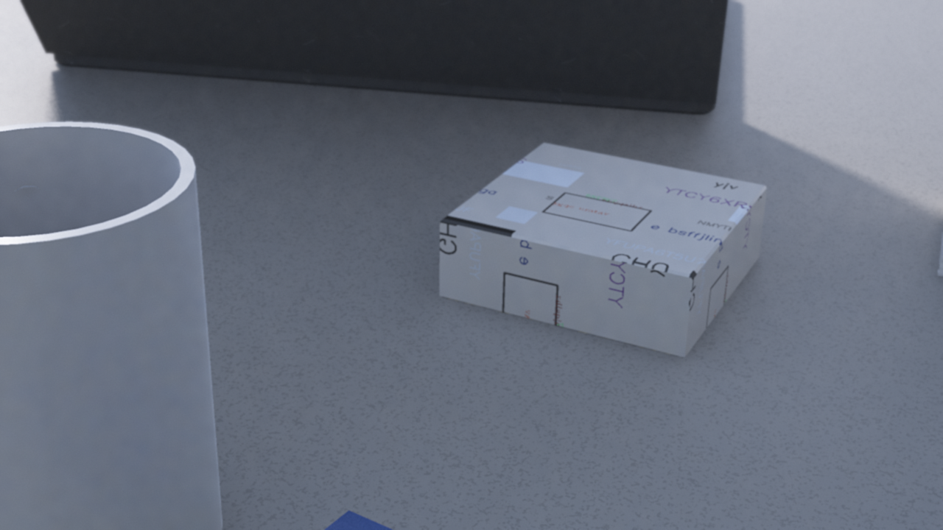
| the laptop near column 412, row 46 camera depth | 61.0 cm. |
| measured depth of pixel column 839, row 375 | 40.5 cm. |
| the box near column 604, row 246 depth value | 41.7 cm. |
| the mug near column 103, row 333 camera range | 27.0 cm. |
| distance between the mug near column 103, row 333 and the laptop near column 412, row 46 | 36.2 cm. |
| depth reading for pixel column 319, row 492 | 34.6 cm. |
